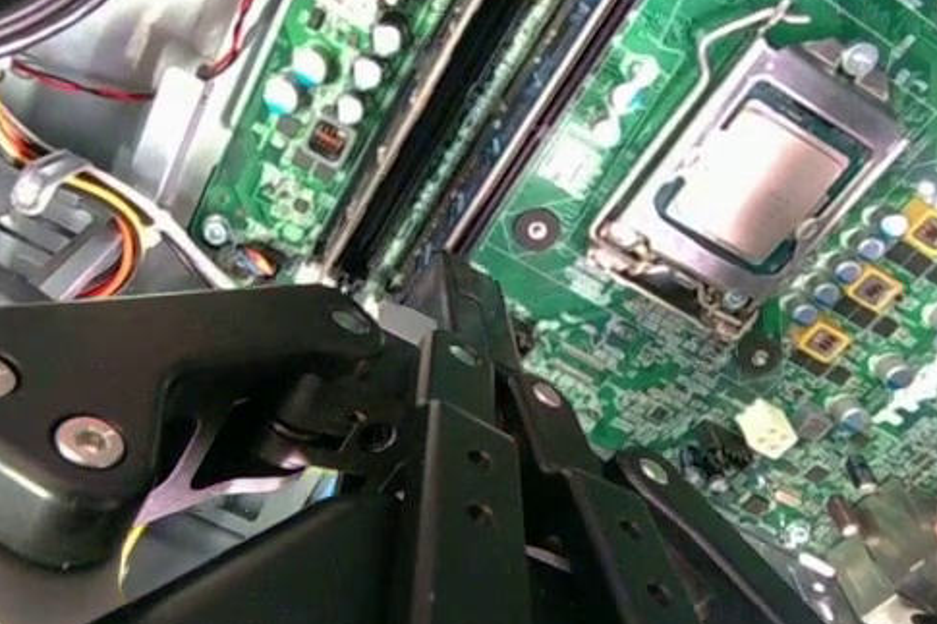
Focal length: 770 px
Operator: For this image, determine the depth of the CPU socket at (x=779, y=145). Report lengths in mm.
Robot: 179 millimeters
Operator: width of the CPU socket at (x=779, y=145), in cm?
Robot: 6.8 centimeters
